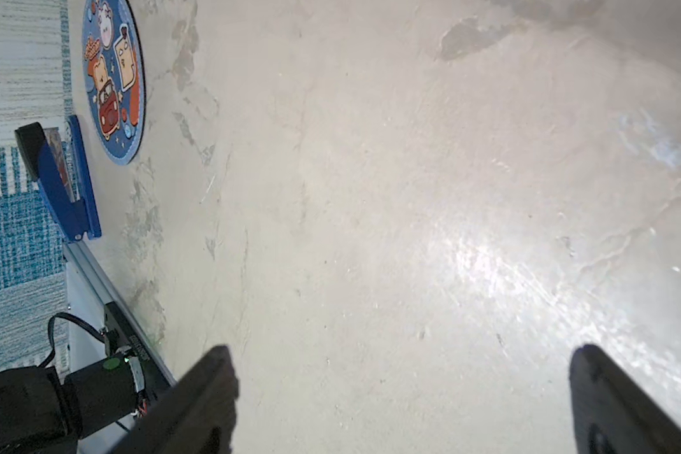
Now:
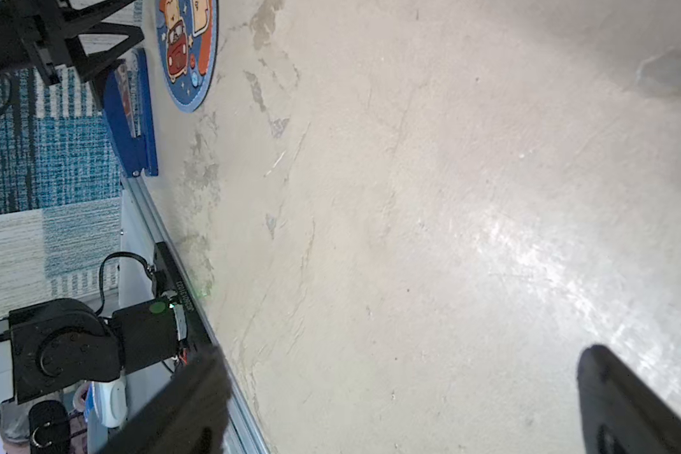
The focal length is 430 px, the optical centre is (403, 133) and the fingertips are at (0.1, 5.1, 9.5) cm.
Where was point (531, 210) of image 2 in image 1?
[396, 164]
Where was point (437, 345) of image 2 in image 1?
[353, 300]
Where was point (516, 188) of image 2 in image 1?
[385, 149]
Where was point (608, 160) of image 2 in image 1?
[434, 111]
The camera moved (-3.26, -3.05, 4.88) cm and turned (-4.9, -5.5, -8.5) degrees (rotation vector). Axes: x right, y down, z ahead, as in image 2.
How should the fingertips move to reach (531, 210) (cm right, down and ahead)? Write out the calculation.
In image 1: (396, 164)
Lens distortion: small
With the camera's turn undone = (396, 164) rotated by (4.9, 5.5, 8.5) degrees = (435, 129)
Parallax in x = 435 - 531 = -96 px
Pixels from centre = 435 - 403 = 32 px
Depth = (focal length * move right - pixels from centre * move ahead) / parallax = (430 * (-3.26) - 32 * 4.88) / (-96) = (-1401.8 - 156.16) / (-96) = -1557.96 / (-96) = 16.2 cm
Right of the camera ~ 4.8 cm
Down from the camera ~ 2.7 cm
Offset = (right, down, depth) - fingertips = (4.8, 2.7, 16.2) - (0.1, 5.1, 9.5) = (4.7, -2.4, 6.7) cm
Would closing now pinch that exact spot? no
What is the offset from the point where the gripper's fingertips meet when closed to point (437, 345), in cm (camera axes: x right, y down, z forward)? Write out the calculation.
In image 1: (353, 300)
Lens distortion: small
With the camera's turn undone = (353, 300) rotated by (4.9, 5.5, 8.5) degrees = (375, 252)
Parallax in y = 252 - 345 = -93 px
Pixels from centre = 252 - 133 = 119 px
Depth = (focal length * move down - pixels from centre * move ahead) / parallax = (430 * (-3.05) - 119 * 4.88) / (-93) = (-1311.5 - 580.72) / (-93) = -1892.22 / (-93) = 20.3 cm
Right of the camera ~ 1.6 cm
Down from the camera ~ 9.4 cm
Offset = (right, down, depth) - fingertips = (1.6, 9.4, 20.3) - (0.1, 5.1, 9.5) = (1.5, 4.3, 10.8) cm
Would closing now pinch that exact spot? no
